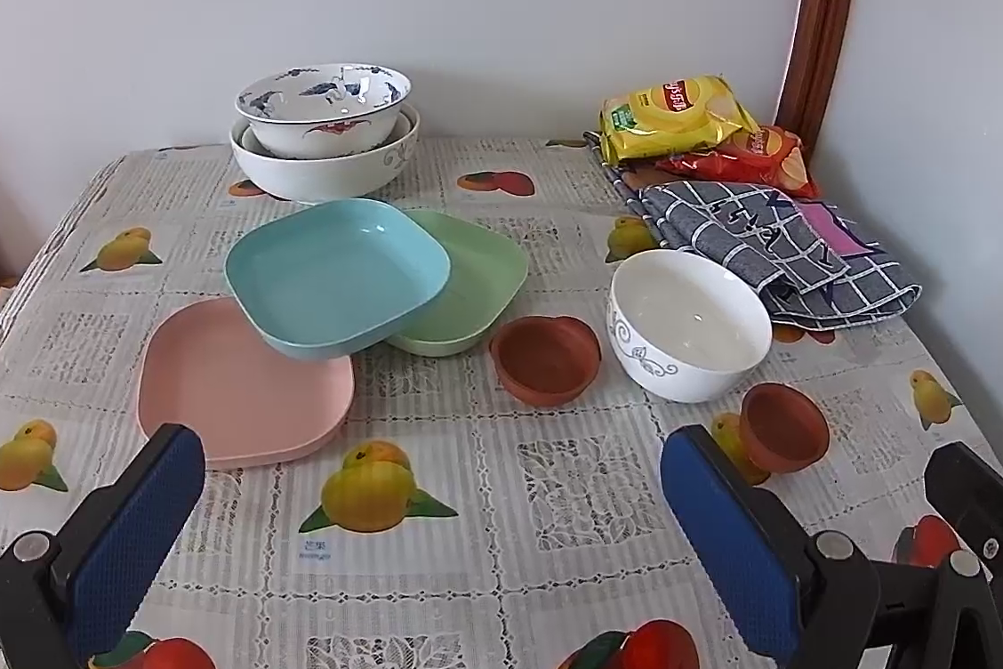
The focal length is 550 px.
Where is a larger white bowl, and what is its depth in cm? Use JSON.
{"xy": [687, 327], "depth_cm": 39.6}
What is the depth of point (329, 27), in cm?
59.6
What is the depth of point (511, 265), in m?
0.43
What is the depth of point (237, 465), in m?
0.29
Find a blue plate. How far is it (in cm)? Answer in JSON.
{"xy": [326, 278], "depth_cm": 40.0}
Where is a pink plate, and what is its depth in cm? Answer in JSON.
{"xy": [257, 407], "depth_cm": 33.7}
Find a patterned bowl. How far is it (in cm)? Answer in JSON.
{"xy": [321, 102], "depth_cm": 60.5}
